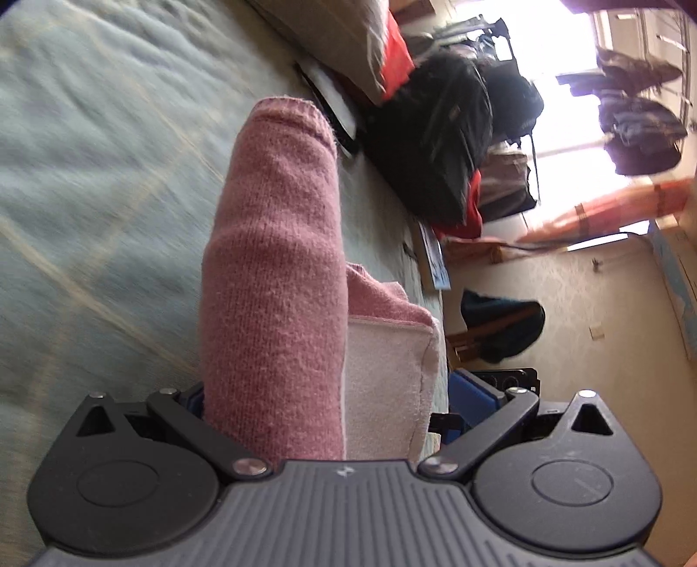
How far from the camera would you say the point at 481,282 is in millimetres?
2068

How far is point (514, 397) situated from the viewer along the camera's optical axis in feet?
0.293

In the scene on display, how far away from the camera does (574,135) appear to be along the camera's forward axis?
2174mm

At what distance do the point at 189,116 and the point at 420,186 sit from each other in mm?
539

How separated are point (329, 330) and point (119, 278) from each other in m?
0.126

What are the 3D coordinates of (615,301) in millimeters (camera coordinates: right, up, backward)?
(1657, -43, -1481)

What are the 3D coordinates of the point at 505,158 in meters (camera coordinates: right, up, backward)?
(1.058, 0.899, -1.827)

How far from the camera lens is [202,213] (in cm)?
21.7

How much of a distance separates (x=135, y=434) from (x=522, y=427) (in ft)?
0.345

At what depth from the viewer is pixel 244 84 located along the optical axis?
296 millimetres

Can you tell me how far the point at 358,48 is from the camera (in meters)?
0.453

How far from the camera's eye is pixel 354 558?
3.9 centimetres

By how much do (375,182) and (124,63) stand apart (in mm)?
524

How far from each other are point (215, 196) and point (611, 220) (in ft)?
7.585

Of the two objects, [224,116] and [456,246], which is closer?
[224,116]

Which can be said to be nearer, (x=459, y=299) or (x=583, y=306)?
(x=583, y=306)

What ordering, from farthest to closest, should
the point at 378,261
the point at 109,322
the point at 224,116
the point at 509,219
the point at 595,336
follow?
the point at 509,219 > the point at 595,336 > the point at 378,261 > the point at 224,116 > the point at 109,322

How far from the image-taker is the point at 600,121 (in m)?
1.407

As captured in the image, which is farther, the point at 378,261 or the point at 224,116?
the point at 378,261

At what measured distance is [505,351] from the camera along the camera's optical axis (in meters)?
1.457

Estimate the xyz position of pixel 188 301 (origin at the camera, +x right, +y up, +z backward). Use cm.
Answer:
(-10.1, -0.4, -19.2)

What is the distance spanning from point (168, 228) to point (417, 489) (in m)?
0.202

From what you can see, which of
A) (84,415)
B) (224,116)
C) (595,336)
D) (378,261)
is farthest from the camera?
(595,336)
